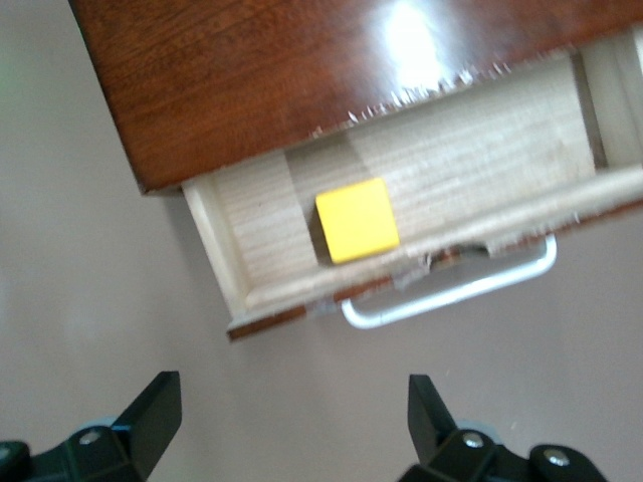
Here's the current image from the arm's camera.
Claim one: the white handle sits left of the yellow block at pixel 356,211. Claim two: the white handle sits right of the yellow block at pixel 356,211. Which claim is false, the first claim or the second claim?
=> the first claim
Which way should I push the white handle to get it closer to the yellow block at pixel 356,211: left or right, from the camera's view?
=> left
